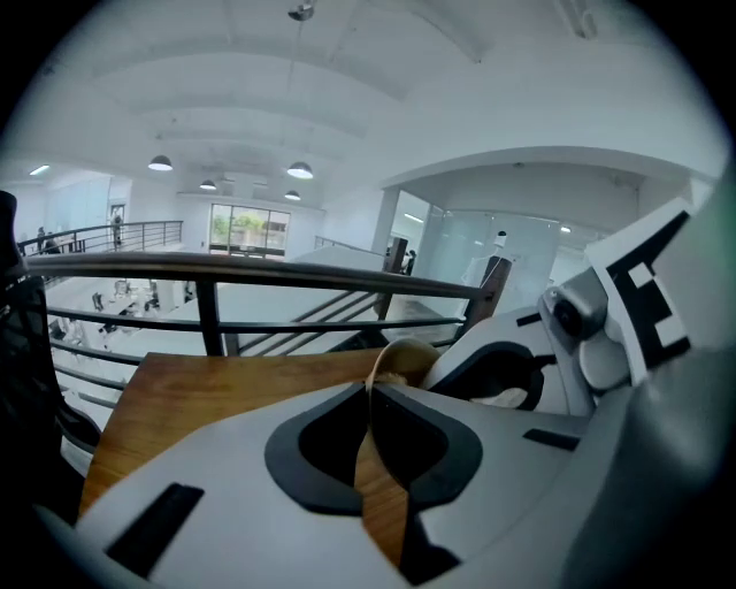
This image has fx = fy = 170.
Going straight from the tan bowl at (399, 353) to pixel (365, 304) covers 2.36 metres.
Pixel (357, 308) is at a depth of 2.45 metres.
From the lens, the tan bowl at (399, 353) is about 0.14 metres away.
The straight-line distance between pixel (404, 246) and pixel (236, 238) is 6.28 metres.
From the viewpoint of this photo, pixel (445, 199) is 3.28 metres away.
